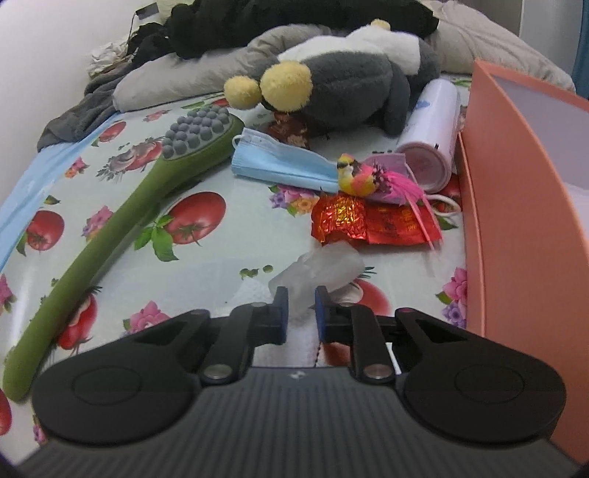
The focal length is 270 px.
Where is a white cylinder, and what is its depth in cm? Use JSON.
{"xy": [434, 132], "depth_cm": 21.8}
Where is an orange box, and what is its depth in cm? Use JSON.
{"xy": [523, 177], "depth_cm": 10.7}
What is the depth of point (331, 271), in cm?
18.0
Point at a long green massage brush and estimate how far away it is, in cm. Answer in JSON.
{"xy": [122, 224], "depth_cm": 24.1}
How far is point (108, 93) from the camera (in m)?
0.581
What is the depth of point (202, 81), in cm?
45.7
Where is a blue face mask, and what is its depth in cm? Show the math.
Location: (280, 166)
Edges: (282, 184), (289, 145)
Size in the image = √((289 - 282)² + (184 - 145)²) = 40 px
Actual size ≈ 4.0 cm
Depth = focal length · actual size / size in the image = 270 · 4.0 / 40 = 27.0 cm
